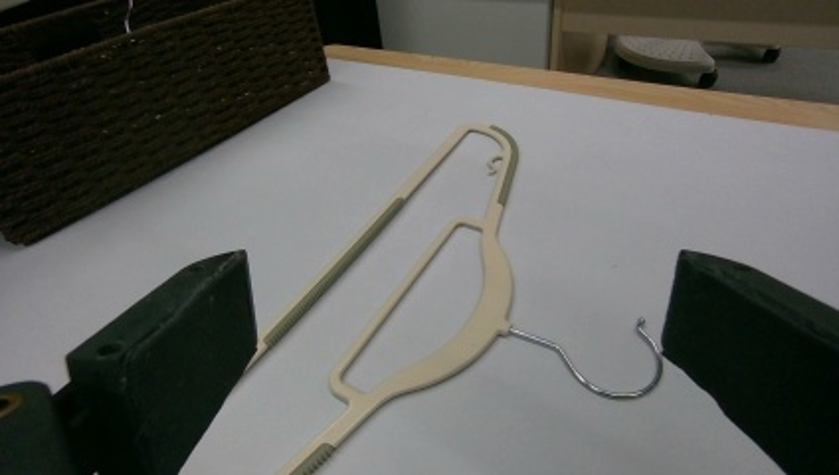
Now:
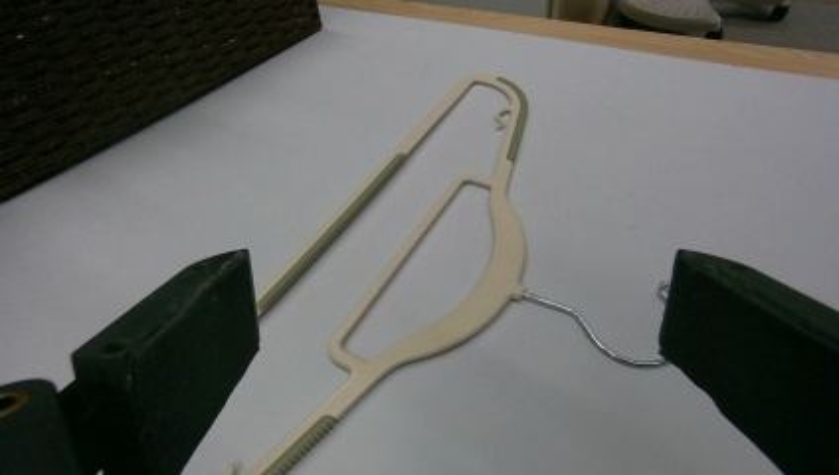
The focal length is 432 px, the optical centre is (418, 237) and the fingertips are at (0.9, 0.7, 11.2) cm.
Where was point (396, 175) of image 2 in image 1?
[395, 218]
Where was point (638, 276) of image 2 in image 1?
[618, 312]
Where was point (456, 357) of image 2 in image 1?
[447, 389]
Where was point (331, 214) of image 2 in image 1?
[334, 255]
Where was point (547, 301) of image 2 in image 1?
[532, 337]
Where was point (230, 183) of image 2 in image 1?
[241, 225]
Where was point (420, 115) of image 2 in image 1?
[418, 162]
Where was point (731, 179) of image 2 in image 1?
[706, 221]
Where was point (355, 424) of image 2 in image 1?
[352, 451]
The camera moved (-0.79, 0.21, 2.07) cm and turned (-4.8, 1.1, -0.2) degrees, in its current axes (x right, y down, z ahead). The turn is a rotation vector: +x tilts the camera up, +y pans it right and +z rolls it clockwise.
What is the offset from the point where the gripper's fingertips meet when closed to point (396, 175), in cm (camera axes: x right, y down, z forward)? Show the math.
Same point in image 1: (395, 218)
Lens distortion: small
Without the rotation = (395, 218) rotated by (4.8, -1.1, 0.2) degrees = (387, 181)
Shift in x = 387 - 396 = -9 px, too small to triangulate
Depth by eye: about 30.7 cm
Right of the camera = (x - centre x) * depth / focal length = (396 - 418) * 30.7 / 432 = -1.6 cm
Down from the camera = (y - centre y) * depth / focal length = (175 - 237) * 30.7 / 432 = -4.4 cm
Offset = (right, down, depth) - fingertips = (-1.6, -4.4, 30.7) - (0.9, 0.7, 11.2) = (-2.5, -5.1, 19.5) cm
Between the fingers? no
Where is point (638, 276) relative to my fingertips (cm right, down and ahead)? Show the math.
Same point in image 1: (618, 312)
Lens distortion: small
Without the rotation = (618, 312) rotated by (4.8, -1.1, 0.2) degrees = (606, 275)
Shift in x = 606 - 638 = -32 px
Pixels from centre = 606 - 418 = 188 px
Depth = (focal length * move right - pixels from centre * move ahead) / shift = (432 * (-0.79) - 188 * 2.07) / (-32) = (-341.28 - 389.16) / (-32) = -730.44 / (-32) = 22.8 cm
Right of the camera = (x - centre x) * depth / focal length = (638 - 418) * 22.8 / 432 = 11.6 cm
Down from the camera = (y - centre y) * depth / focal length = (276 - 237) * 22.8 / 432 = 2.1 cm
Offset = (right, down, depth) - fingertips = (11.6, 2.1, 22.8) - (0.9, 0.7, 11.2) = (10.7, 1.4, 11.6) cm
Between the fingers? no
